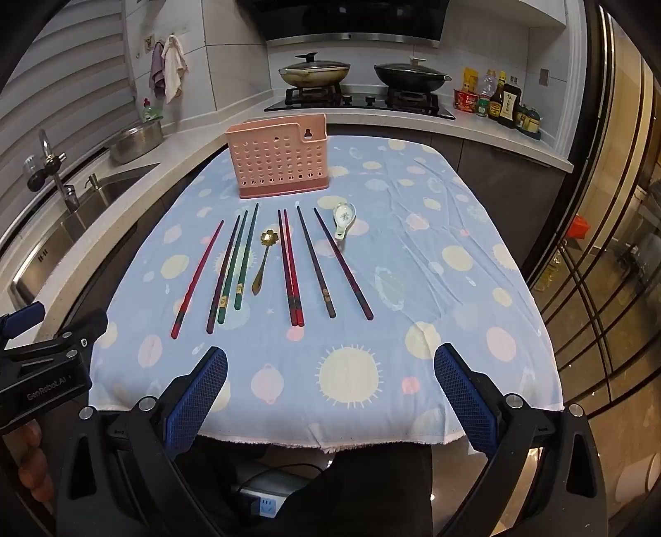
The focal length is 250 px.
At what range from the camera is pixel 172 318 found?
299 millimetres

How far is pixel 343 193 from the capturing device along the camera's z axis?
482 millimetres

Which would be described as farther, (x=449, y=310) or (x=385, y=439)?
(x=449, y=310)

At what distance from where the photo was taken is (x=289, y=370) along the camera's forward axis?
0.254 meters

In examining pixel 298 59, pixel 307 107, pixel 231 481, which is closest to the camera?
pixel 231 481

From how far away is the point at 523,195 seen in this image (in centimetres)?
81.3

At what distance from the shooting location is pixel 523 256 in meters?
1.043

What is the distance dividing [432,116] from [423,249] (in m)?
0.715

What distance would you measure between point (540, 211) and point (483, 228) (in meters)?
0.811

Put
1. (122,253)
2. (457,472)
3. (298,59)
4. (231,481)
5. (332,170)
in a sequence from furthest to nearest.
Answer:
(298,59)
(457,472)
(332,170)
(122,253)
(231,481)

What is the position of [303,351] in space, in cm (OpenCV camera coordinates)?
(-3.1, 8.1, 26.9)

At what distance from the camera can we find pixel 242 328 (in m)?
0.290

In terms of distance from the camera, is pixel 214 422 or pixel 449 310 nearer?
pixel 214 422

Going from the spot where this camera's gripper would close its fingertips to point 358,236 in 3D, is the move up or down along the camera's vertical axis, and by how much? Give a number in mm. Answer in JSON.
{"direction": "up", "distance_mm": 101}

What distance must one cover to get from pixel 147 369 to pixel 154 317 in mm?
83

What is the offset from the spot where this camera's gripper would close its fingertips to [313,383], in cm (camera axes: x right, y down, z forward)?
(-2.0, 7.1, 11.6)

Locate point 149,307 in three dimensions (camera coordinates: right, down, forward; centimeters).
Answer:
(-27.2, 4.5, 30.9)

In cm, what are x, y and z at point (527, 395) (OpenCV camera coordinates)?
(23.1, 14.0, 21.3)

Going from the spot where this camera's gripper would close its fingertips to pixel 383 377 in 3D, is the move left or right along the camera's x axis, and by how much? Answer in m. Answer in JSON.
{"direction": "right", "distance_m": 0.052}

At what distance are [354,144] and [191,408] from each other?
2.380ft

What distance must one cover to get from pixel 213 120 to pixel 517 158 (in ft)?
3.963

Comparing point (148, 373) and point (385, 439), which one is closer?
point (385, 439)

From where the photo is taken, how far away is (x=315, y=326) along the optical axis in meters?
0.291

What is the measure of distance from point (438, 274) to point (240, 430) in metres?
0.318

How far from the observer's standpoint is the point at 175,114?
797 mm

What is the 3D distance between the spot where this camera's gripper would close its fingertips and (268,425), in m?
0.158

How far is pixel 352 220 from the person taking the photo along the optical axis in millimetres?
419
